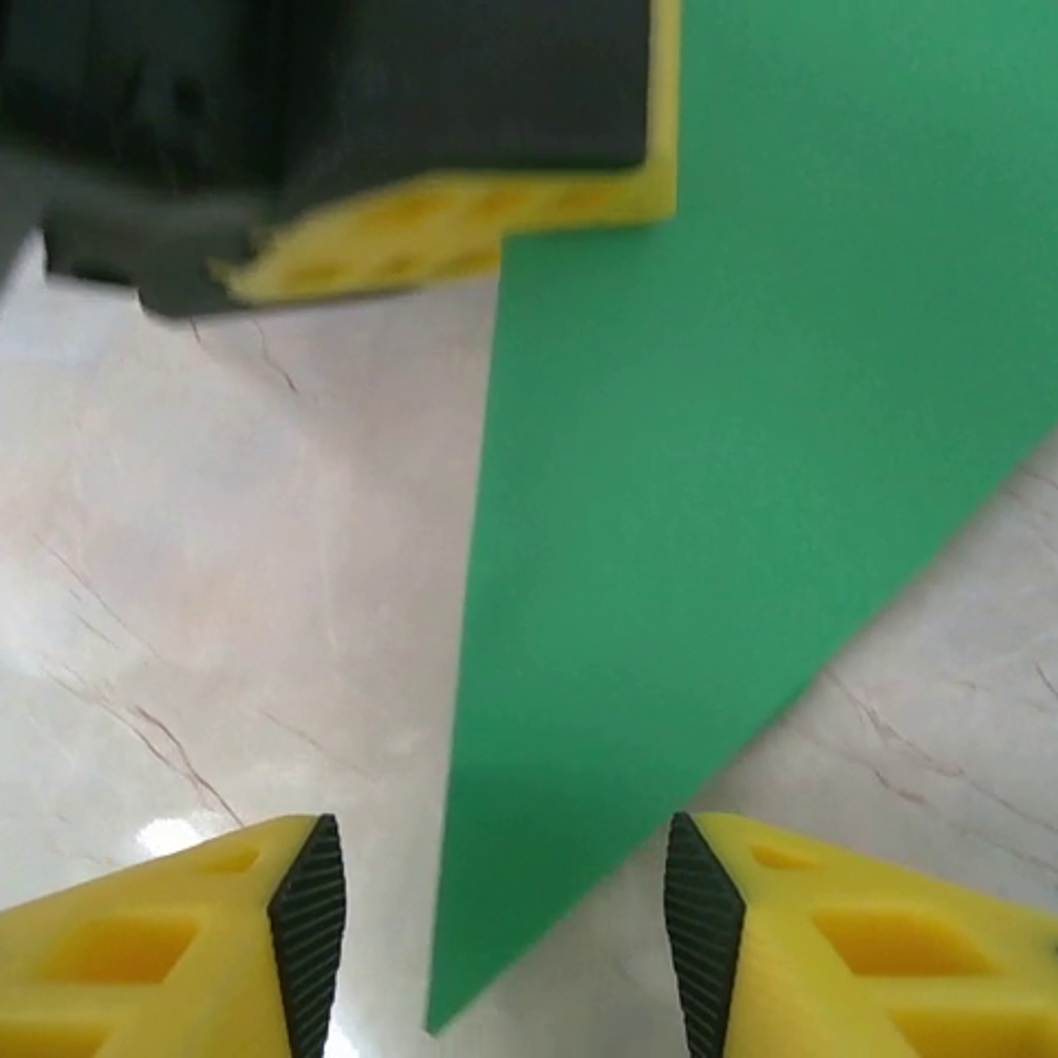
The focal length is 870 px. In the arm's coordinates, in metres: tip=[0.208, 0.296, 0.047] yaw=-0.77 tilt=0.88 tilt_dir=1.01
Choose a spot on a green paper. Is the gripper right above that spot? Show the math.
Green paper: at (757, 397)
Going straight down, the gripper lands at: (555, 866)
Error right in the image ≈ 0.034 m
Error up in the image ≈ 0.064 m
Image right, in the arm's axes = (cos(yaw), sin(yaw)) = (cos(-0.77), sin(-0.77)) = (0.718, -0.696)
Image up, in the arm's axes = (-sin(yaw), cos(yaw)) = (0.696, 0.718)
Move = error right × image right + error up × image up = 0.034 × (0.718, -0.696) + 0.064 × (0.696, 0.718) = (0.069, 0.022) m
New position = tip + move = (0.208, 0.296) + (0.069, 0.022) = (0.277, 0.318) m
Distance to move = √(0.069² + 0.022²) = 0.072 m
Lined up (within 0.02 m)? 0.072 ≥ 0.02, so no
